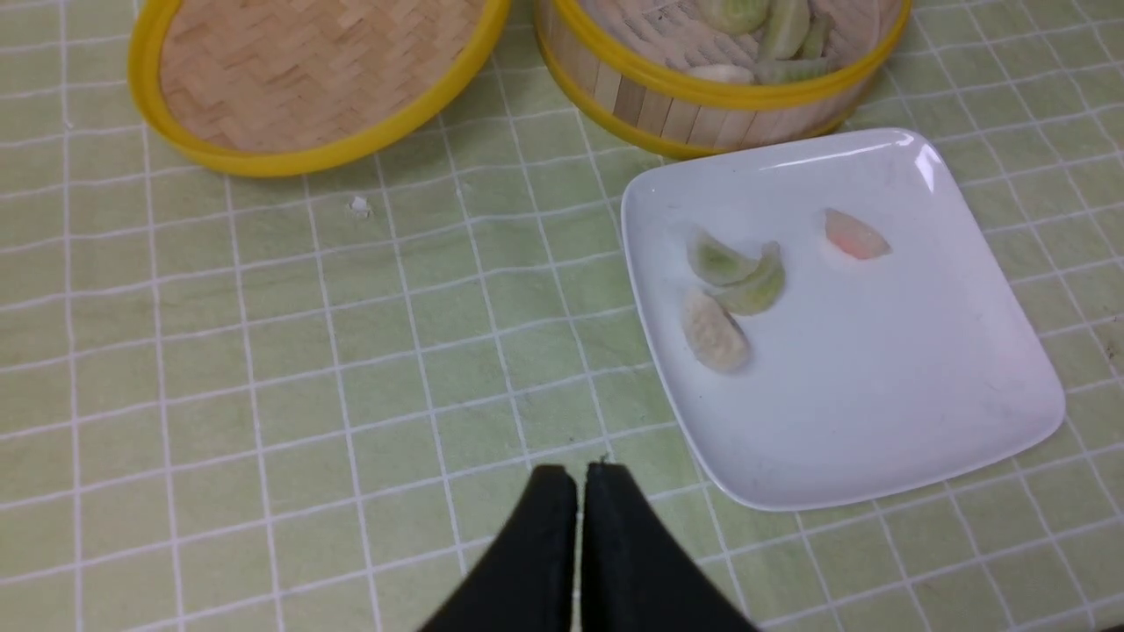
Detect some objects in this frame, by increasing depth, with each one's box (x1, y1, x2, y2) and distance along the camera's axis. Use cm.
white dumpling: [681, 287, 750, 373]; 47.8 cm
green dumpling: [713, 241, 786, 316]; 49.5 cm
bamboo steamer basket: [534, 0, 911, 159]; 50.0 cm
white square plate: [622, 129, 1065, 511]; 50.1 cm
green dumpling: [688, 227, 758, 286]; 50.3 cm
pink shrimp dumpling: [825, 208, 892, 260]; 51.9 cm
white dumpling: [685, 64, 754, 84]; 52.3 cm
bamboo steamer basket: [128, 0, 511, 177]; 53.1 cm
green dumpling: [753, 57, 837, 85]; 53.6 cm

